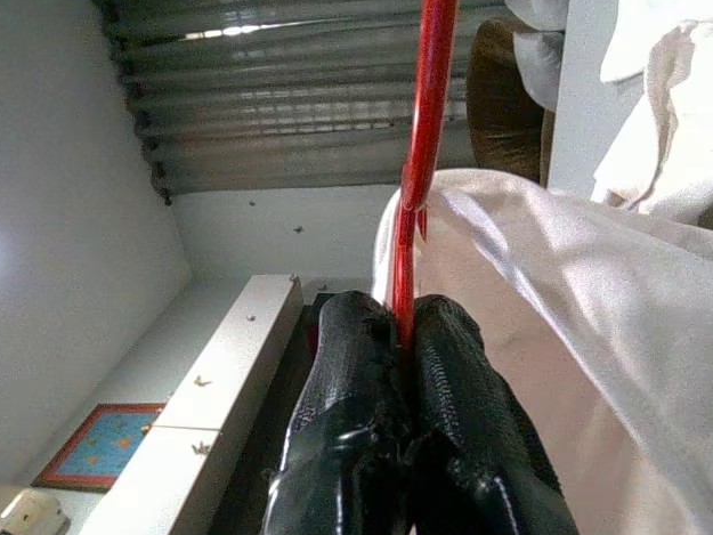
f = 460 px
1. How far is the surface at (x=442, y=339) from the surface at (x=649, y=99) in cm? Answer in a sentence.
The surface at (x=442, y=339) and the surface at (x=649, y=99) are 29.9 cm apart.
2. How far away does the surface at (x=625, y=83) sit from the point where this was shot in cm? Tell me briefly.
The depth of the surface at (x=625, y=83) is 35.4 cm.
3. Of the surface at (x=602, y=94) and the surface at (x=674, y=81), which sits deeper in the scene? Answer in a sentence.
Checking the surface at (x=602, y=94) against the surface at (x=674, y=81), the farther from the camera turns out to be the surface at (x=602, y=94).
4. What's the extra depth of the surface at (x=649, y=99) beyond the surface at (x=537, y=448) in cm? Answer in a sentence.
The depth offset of the surface at (x=649, y=99) relative to the surface at (x=537, y=448) is 22.8 cm.
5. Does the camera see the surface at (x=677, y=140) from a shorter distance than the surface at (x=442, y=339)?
no
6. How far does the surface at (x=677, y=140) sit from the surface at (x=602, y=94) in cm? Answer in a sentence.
Between the surface at (x=602, y=94) and the surface at (x=677, y=140), the distance is 17.1 cm.
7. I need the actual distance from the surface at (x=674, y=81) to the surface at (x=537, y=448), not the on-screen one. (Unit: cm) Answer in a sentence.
Going straight from the surface at (x=674, y=81) to the surface at (x=537, y=448) covers 29.1 cm.
